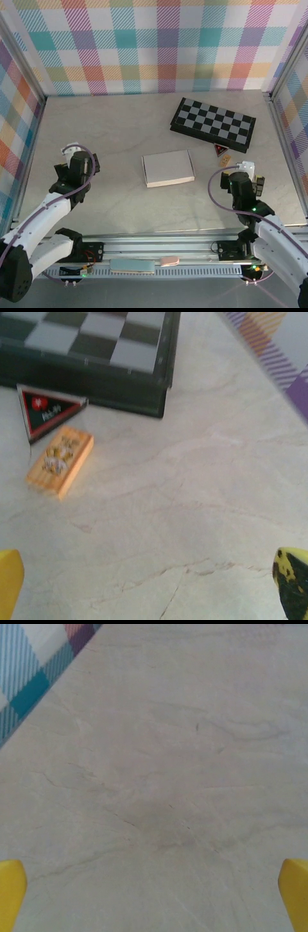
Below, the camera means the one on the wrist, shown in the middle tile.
sideways + vertical offset from gripper axis to the black-and-grey chequered board @ (70, 337)
(Unit: centimeters)
Answer: 7.4 left, 7.7 up
Check whether the orange wooden block @ (60, 461) lies right of the TCP. Yes or no?
Answer: No.
Along the approach direction, how far must the gripper still advance to reach the black-and-grey chequered board @ (70, 337)? (Unit: centimeters)
Answer: 20.4
